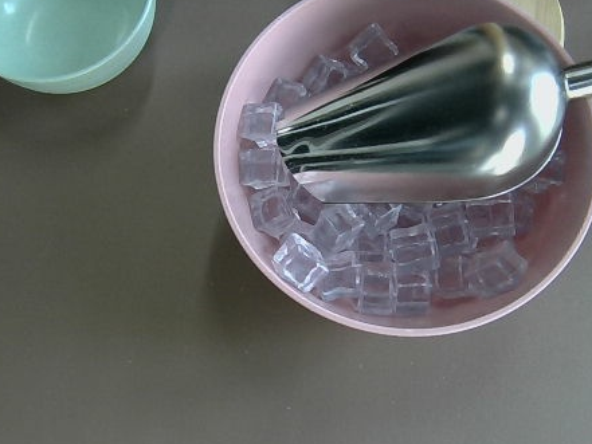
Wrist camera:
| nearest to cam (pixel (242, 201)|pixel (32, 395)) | Pixel (242, 201) |
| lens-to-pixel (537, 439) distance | 14.6 inches |
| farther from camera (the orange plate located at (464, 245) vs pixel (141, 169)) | No orange plate visible |
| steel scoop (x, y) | (431, 118) |
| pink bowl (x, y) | (418, 323) |
